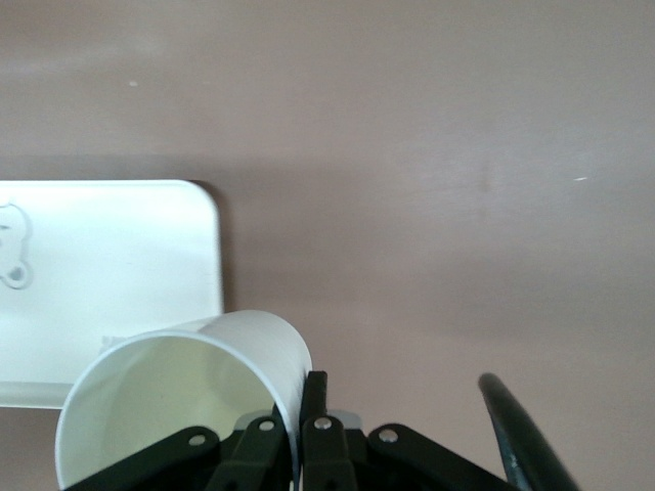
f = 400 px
What depth does the camera see the spot at x=594, y=90 at? Report lengths in inches. Tell me briefly.
=> Somewhere near 12.1 inches.
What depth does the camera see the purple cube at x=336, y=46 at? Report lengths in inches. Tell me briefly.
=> I can't find the purple cube in this picture.
